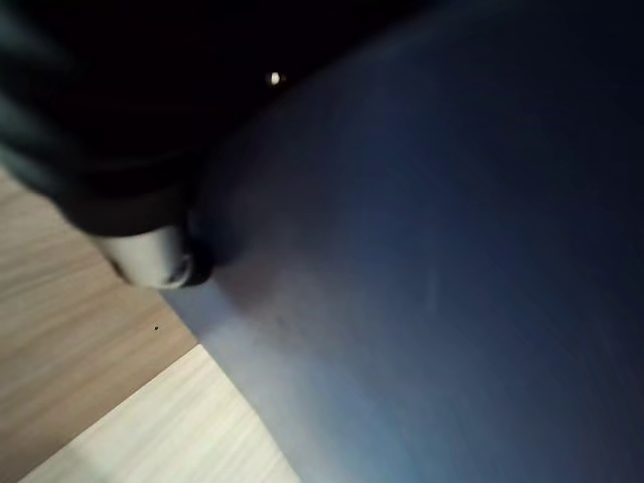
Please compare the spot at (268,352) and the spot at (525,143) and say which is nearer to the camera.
spot at (525,143)
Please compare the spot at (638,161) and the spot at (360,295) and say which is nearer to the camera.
spot at (638,161)
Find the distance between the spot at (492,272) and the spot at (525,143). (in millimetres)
20
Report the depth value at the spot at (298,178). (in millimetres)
67
